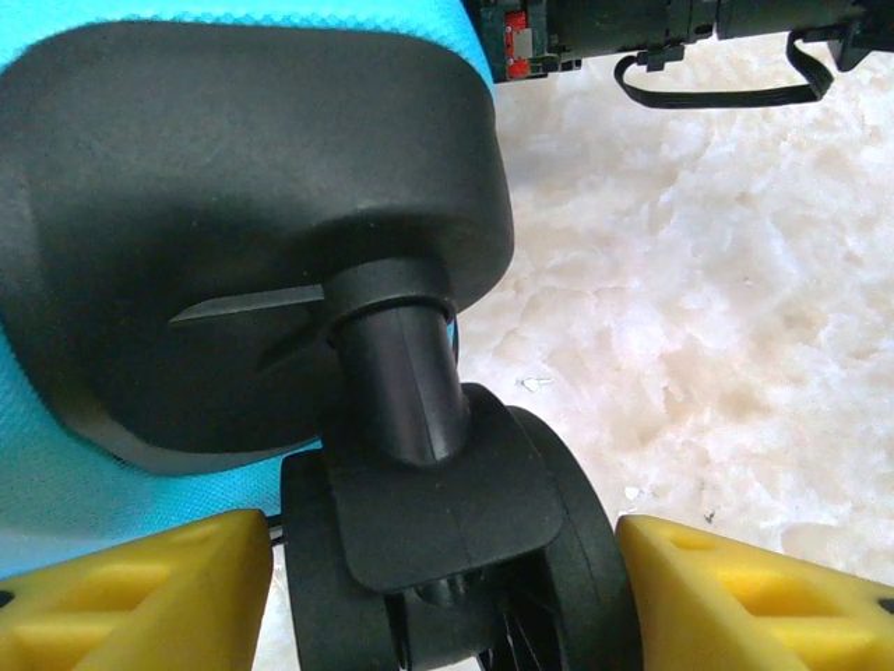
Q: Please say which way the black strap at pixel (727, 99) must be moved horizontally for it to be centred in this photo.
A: left
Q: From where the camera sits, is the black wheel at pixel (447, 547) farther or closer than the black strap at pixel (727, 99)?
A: closer
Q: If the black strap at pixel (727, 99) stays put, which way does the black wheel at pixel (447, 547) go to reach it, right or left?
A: right
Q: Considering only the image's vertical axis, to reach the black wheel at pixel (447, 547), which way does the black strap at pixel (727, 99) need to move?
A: down
